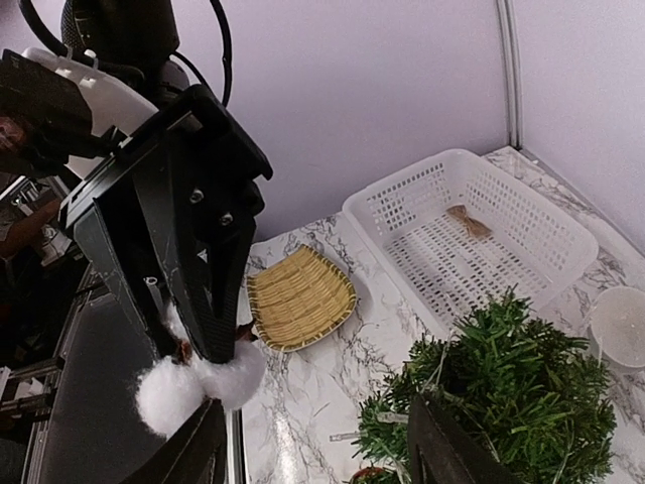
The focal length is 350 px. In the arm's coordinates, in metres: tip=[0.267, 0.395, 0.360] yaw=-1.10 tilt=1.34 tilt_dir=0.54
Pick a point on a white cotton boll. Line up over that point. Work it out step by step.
White cotton boll: pixel (171, 392)
Going straight down, the gripper lands: below the picture
Error right in the picture ≈ -0.044 m
Error up in the picture ≈ 0.004 m
Picture right, in the arm's axes = (cos(yaw), sin(yaw)) = (cos(-1.10), sin(-1.10)) = (0.454, -0.891)
Picture up, in the arm's axes = (-sin(yaw), cos(yaw)) = (0.891, 0.454)
Move = error right * picture right + error up * picture up = -0.044 * (0.454, -0.891) + 0.004 * (0.891, 0.454) = (-0.016, 0.041) m
Target = tip + move = (0.267, 0.395) + (-0.016, 0.041) = (0.251, 0.436) m
Distance to move = sqrt((-0.016)^2 + 0.041^2) = 0.044 m
Lined up before the move (within 0.02 m)? 0.044 >= 0.02, so no
